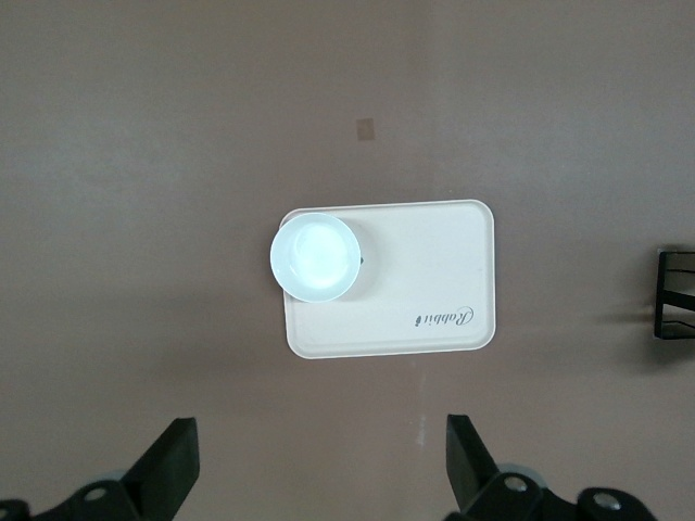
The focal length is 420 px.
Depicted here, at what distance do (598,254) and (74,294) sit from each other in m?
0.774

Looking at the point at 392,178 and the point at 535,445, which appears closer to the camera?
the point at 392,178

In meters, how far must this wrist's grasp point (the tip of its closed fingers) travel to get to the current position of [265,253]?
0.467

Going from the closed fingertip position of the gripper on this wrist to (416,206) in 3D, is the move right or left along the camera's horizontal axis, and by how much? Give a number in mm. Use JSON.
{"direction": "right", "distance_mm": 104}

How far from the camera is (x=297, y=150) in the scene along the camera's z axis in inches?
23.35

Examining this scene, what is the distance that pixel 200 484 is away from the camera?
0.651 m

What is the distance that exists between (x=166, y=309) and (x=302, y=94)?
367mm

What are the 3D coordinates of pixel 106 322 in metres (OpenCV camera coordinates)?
(-0.362, 0.086, 0.621)

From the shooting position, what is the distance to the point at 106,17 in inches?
22.48

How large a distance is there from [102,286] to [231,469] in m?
0.340

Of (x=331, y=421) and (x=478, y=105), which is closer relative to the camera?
(x=478, y=105)

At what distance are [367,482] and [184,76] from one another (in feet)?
2.158

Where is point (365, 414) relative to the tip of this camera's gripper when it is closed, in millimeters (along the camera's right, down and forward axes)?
(32, 164, 475)

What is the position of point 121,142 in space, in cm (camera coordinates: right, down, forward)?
(-32.5, -17.3, 59.1)

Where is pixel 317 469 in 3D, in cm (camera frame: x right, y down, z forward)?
(-5.2, 31.7, 64.9)

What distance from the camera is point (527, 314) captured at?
2.042ft

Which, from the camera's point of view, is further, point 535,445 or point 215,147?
point 535,445

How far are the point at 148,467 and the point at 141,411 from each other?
0.606 m

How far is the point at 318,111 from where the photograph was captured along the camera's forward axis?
23.10 inches

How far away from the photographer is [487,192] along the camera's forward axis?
0.601 meters

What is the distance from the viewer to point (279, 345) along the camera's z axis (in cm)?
62.6

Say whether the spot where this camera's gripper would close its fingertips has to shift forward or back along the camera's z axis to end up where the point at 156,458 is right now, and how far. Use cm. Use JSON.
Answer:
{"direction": "back", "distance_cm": 4.3}

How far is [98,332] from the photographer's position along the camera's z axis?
2.041 feet

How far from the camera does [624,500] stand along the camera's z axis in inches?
3.67

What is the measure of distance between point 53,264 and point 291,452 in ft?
1.478
